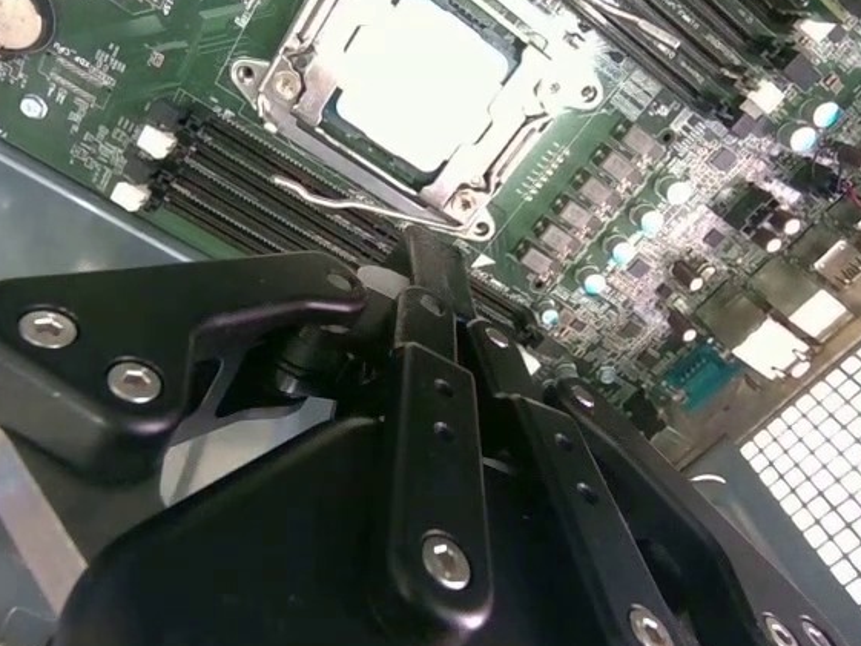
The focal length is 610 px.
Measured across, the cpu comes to 5 centimeters.
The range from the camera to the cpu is 19 centimeters.
